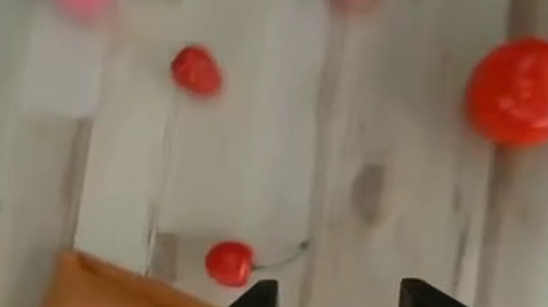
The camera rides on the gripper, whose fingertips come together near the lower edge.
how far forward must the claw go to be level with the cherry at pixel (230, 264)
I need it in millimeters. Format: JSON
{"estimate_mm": 142}
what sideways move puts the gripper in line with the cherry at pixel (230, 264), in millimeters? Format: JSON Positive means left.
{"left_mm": 44}
